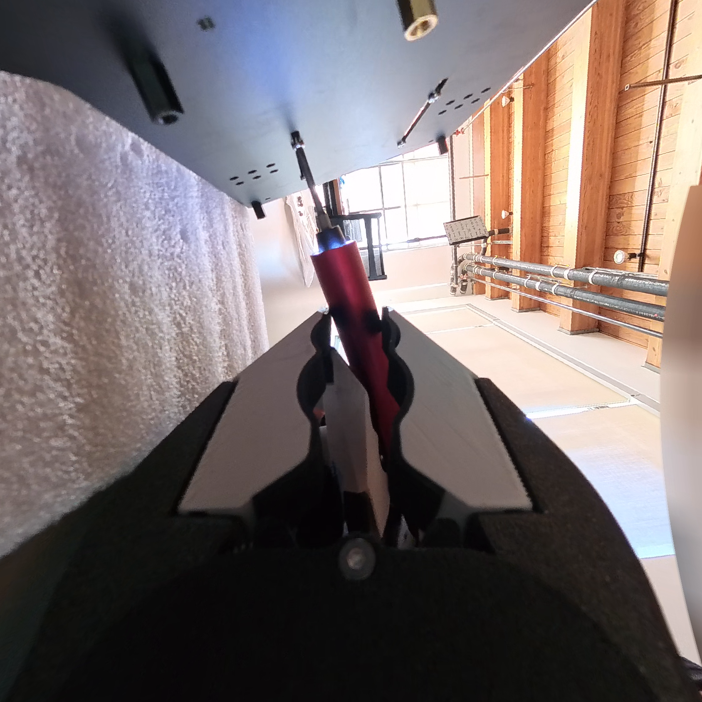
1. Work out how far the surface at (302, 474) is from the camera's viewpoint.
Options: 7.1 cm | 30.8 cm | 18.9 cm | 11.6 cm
7.1 cm
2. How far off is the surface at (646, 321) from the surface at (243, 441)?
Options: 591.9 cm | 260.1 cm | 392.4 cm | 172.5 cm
392.4 cm
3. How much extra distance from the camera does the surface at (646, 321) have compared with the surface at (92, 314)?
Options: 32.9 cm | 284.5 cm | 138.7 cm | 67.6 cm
284.5 cm
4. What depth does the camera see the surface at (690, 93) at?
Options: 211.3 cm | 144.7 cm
211.3 cm
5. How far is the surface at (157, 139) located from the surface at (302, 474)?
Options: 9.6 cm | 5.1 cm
9.6 cm
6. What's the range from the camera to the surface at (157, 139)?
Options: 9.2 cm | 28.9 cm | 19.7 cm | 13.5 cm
9.2 cm
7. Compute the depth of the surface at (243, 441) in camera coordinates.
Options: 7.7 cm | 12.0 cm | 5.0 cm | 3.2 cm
7.7 cm
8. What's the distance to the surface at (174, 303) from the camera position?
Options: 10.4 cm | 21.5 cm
10.4 cm
